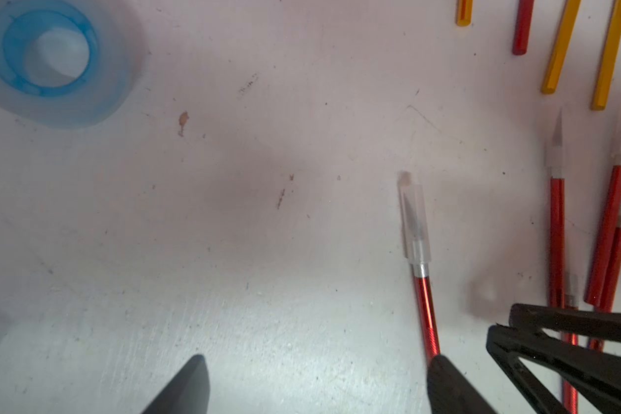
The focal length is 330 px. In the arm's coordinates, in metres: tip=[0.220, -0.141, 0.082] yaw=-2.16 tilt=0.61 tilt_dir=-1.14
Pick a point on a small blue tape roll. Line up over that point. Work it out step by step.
Small blue tape roll: at (43, 43)
Spot straight below the gripper: (267, 306)
Error right in the image ≈ -0.092 m
Error up in the image ≈ 0.107 m
Image right, in the arm's axes = (cos(yaw), sin(yaw)) = (cos(-2.16), sin(-2.16)) = (-0.556, -0.831)
Image up, in the arm's axes = (-sin(yaw), cos(yaw)) = (0.831, -0.556)
Move = error right × image right + error up × image up = -0.092 × (-0.556, -0.831) + 0.107 × (0.831, -0.556) = (0.140, 0.017) m
New position = tip + move = (0.220, -0.141) + (0.140, 0.017) = (0.360, -0.124) m
Distance to move = √(0.140² + 0.017²) = 0.141 m
Lined up before the move (within 0.02 m)? 0.141 ≥ 0.02, so no
